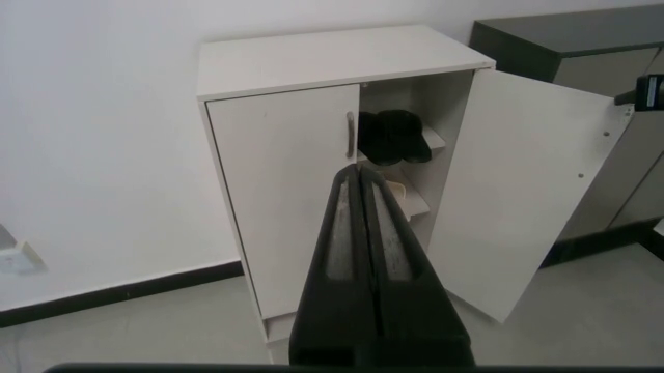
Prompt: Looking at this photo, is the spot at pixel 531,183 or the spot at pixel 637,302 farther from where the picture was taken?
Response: spot at pixel 637,302

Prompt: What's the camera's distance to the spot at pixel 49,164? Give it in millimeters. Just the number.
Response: 713

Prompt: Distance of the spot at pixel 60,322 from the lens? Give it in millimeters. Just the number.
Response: 963

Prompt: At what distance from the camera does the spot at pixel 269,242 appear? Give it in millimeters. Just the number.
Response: 653

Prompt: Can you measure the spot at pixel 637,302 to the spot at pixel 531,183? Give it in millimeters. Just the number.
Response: 817

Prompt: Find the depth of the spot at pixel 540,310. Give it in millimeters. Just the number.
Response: 1015

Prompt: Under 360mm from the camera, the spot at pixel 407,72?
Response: no

